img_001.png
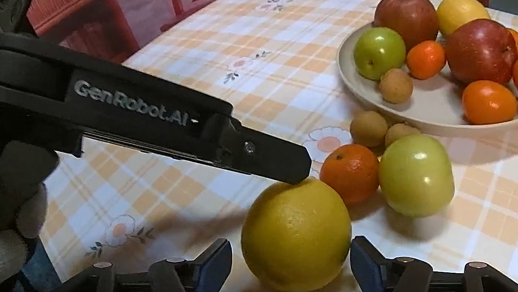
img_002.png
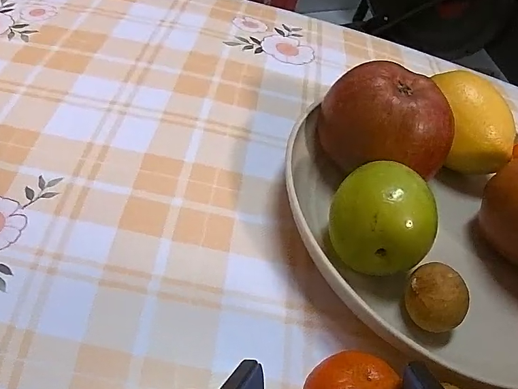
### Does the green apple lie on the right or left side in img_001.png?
right

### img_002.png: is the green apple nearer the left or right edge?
right

